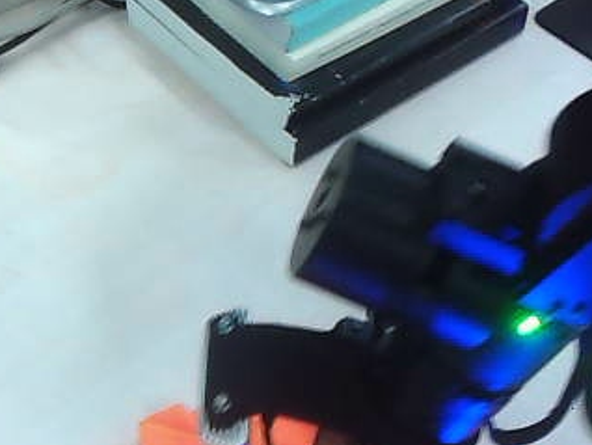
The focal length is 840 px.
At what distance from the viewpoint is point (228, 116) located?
681 millimetres

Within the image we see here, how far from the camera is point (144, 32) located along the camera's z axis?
2.362ft

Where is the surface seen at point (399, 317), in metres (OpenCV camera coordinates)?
(0.040, 0.037, 0.331)

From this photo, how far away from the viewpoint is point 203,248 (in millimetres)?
592

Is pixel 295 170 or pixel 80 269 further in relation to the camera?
pixel 295 170

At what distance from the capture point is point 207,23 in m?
0.669

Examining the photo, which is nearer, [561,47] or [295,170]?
[295,170]

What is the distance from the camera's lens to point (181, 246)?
1.936ft

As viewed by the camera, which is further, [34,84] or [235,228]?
[34,84]

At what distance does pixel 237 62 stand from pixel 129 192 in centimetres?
13.1

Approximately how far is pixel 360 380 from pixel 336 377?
0.035 ft

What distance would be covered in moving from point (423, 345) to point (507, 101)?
447 millimetres

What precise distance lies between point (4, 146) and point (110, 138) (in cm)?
8.0

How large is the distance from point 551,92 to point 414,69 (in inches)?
5.43

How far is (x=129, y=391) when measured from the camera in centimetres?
51.1

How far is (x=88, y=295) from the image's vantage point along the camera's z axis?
54.9 cm

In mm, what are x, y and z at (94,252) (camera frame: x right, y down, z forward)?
(-139, 20, 573)

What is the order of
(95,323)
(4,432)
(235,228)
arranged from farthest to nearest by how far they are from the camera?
(235,228)
(95,323)
(4,432)

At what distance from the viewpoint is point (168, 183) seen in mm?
625

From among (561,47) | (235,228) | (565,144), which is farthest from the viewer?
(561,47)

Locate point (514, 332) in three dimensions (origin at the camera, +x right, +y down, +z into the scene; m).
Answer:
(0.080, 0.041, 0.320)

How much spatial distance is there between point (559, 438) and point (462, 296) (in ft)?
0.906

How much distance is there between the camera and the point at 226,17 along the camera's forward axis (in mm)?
653
